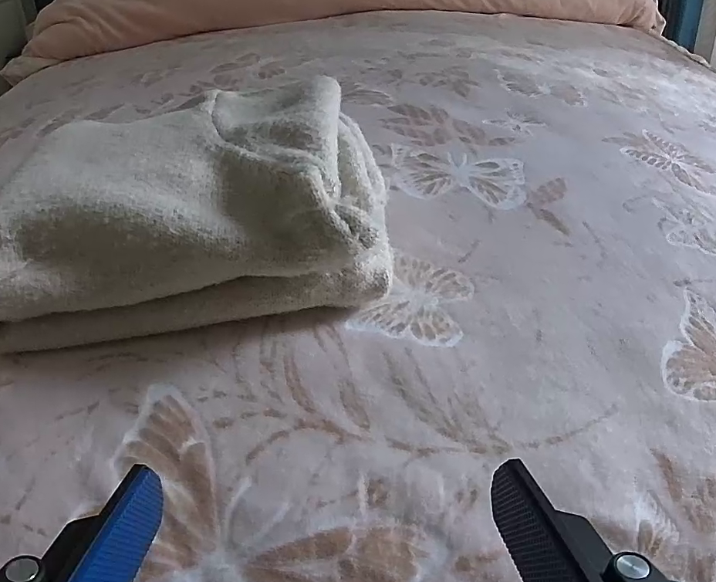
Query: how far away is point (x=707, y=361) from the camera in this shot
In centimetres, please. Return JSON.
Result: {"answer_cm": 22.7}
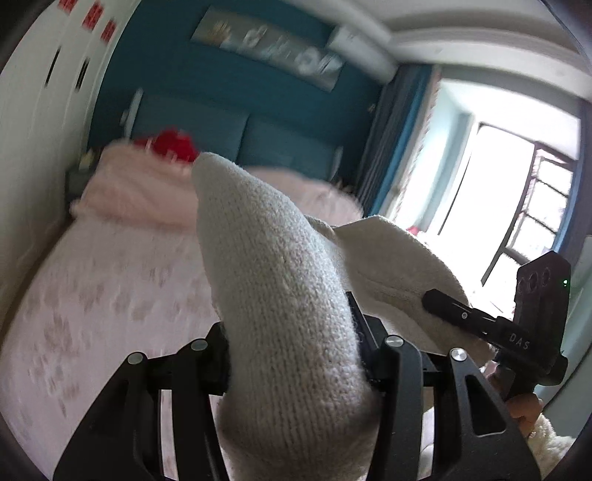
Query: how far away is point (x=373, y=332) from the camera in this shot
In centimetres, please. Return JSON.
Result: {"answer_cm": 8.8}
